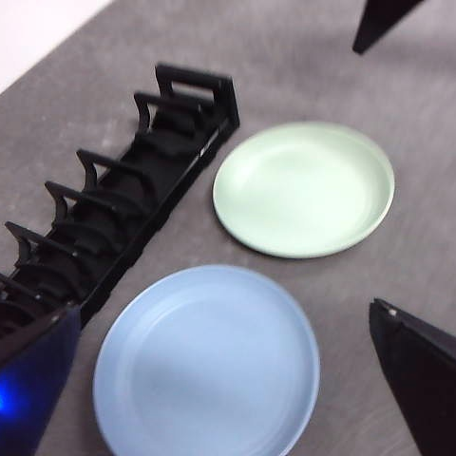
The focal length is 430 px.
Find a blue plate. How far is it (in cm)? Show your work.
Pixel: (209, 361)
Edge pixels: (98, 360), (318, 360)
Size in pixels = 318 - 98 = 220 px
Actual size ≈ 20.2 cm
Distance = focal length · actual size / size in pixels = 430 · 20.2 / 220 = 39.5 cm
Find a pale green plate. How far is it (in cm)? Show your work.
Pixel: (304, 190)
Edge pixels: (213, 190), (393, 190)
Size in pixels = 393 - 213 = 180 px
Actual size ≈ 20.6 cm
Distance = focal length · actual size / size in pixels = 430 · 20.6 / 180 = 49.2 cm
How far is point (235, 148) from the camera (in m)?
0.580
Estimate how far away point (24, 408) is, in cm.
10.0
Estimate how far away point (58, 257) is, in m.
0.492
